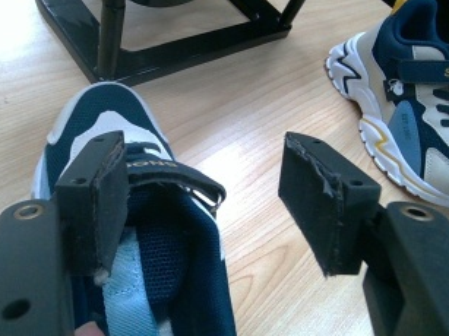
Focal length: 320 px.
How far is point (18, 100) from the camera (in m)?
0.244
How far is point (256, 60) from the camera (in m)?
0.355
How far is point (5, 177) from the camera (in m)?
0.210
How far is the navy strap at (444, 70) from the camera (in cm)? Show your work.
Physical span ≈ 2.0 cm
Edges: (444, 61), (444, 84)
Span in pixels = 84 - 61 = 23 px
Depth = focal length × physical span / span in pixels = 320 × 2.0 / 23 = 27.8 cm
